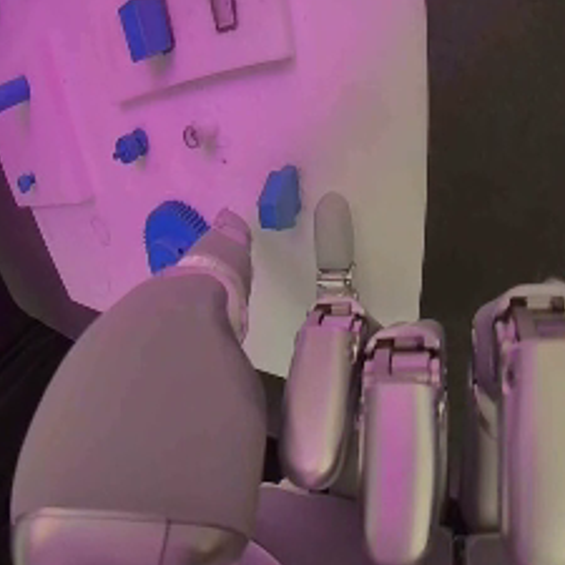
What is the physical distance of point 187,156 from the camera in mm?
177

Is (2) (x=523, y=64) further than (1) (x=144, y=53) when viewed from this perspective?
No

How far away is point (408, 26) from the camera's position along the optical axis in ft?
0.35

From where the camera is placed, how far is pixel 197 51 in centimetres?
13.7

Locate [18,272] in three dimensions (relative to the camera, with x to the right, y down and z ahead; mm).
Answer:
(-390, -14, 417)

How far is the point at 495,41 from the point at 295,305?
142 millimetres

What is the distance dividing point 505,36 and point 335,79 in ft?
0.22

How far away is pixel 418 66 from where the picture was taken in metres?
0.11

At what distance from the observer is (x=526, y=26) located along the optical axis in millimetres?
88

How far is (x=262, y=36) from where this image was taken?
12.3cm

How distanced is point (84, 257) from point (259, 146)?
0.22 m

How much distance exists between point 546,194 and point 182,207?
18.2 cm

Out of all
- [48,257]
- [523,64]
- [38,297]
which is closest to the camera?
[523,64]

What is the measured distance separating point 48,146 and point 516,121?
0.29 meters

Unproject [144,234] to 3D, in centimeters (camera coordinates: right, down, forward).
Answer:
(-9.7, -2.7, 22.8)

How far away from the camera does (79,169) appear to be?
0.718 ft

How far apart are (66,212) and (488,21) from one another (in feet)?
1.04

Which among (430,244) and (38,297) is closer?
(430,244)

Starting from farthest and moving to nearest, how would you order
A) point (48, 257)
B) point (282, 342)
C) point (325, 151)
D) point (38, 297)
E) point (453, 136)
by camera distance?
point (38, 297), point (48, 257), point (282, 342), point (325, 151), point (453, 136)

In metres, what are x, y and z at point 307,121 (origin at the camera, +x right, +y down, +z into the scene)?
(0.011, -0.055, 0.140)

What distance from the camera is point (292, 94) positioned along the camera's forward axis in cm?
13.7

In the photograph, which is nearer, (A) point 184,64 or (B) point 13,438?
(A) point 184,64

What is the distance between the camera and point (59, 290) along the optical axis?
36.1 centimetres
